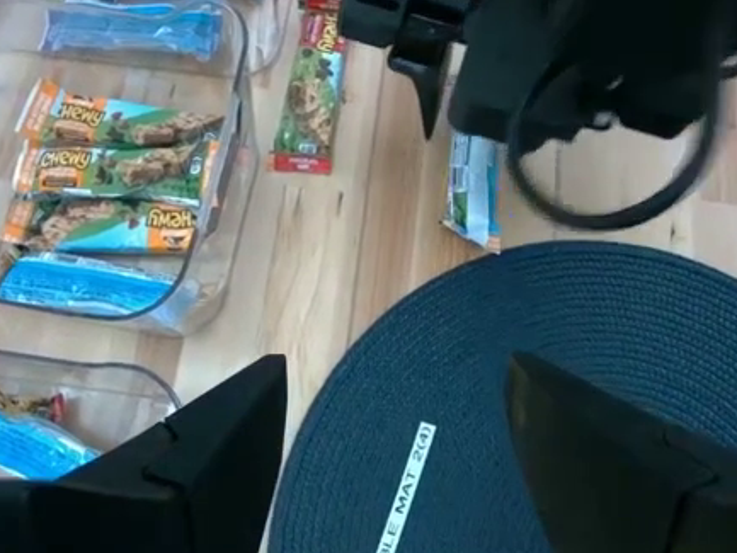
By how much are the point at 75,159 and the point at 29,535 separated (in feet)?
1.168

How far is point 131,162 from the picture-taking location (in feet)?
1.093

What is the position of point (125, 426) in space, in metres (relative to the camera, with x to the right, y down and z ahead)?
(-0.143, 0.088, 0.316)

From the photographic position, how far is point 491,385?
32.8cm

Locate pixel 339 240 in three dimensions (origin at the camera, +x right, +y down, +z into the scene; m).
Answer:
(-0.019, -0.023, 0.353)

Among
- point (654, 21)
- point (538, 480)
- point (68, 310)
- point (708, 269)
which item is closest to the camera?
point (538, 480)

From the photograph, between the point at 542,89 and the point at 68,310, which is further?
the point at 68,310

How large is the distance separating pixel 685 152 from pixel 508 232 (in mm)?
137

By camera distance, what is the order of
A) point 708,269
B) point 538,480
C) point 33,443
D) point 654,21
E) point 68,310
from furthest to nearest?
point 708,269, point 68,310, point 33,443, point 654,21, point 538,480

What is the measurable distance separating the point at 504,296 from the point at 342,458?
5.42 inches

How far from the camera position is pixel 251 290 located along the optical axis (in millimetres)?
342

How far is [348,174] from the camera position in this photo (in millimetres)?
366

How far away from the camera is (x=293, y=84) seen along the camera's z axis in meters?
0.382

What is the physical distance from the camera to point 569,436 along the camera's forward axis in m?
0.080

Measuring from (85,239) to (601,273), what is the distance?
1.041 feet

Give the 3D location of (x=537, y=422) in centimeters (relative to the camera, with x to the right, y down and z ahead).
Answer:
(2.7, 2.4, 9.0)

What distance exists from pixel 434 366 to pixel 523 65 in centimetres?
17.8

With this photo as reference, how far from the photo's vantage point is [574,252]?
0.352 meters

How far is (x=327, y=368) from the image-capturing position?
1.083 ft

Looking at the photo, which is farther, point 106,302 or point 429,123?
point 429,123

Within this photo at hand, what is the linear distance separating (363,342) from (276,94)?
7.21 inches

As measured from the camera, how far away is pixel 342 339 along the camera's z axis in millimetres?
335

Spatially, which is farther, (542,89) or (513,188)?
(513,188)
